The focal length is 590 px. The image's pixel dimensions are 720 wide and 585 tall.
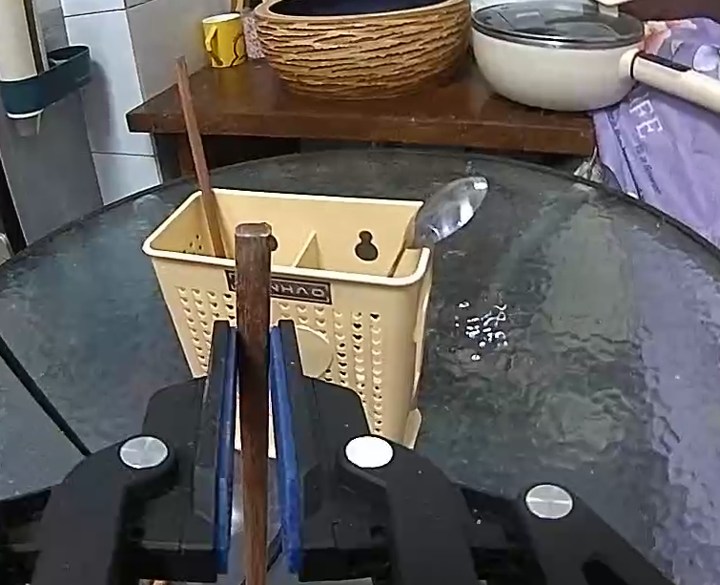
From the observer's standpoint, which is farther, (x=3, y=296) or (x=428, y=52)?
(x=428, y=52)

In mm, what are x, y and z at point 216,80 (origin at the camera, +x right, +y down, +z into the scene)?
(-278, -417, 1080)

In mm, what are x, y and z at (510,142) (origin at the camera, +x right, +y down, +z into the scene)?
(222, -206, 808)

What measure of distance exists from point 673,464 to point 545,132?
0.57m

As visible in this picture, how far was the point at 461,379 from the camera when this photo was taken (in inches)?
16.56

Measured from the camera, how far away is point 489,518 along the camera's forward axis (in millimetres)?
79

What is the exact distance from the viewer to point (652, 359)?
16.38 inches

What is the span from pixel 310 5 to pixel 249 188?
0.57m

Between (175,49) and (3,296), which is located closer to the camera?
(3,296)

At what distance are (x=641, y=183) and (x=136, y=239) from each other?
655mm

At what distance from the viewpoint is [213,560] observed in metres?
0.07

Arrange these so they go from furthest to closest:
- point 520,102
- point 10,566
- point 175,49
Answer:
point 175,49, point 520,102, point 10,566

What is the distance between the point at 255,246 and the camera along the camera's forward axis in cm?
11.5

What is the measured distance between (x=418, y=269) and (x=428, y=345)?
0.660 ft

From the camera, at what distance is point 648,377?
40.3 centimetres

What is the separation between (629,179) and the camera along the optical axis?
2.451 feet

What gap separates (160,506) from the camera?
2.97 inches

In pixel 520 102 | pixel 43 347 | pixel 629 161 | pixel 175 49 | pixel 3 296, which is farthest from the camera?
pixel 175 49

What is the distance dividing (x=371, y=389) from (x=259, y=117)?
701 millimetres

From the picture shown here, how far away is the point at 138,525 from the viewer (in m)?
0.07

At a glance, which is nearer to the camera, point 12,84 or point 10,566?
point 10,566

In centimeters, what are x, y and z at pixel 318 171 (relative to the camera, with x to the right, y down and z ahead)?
(-5.0, -14.9, 71.2)

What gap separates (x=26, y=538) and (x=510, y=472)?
32.8cm
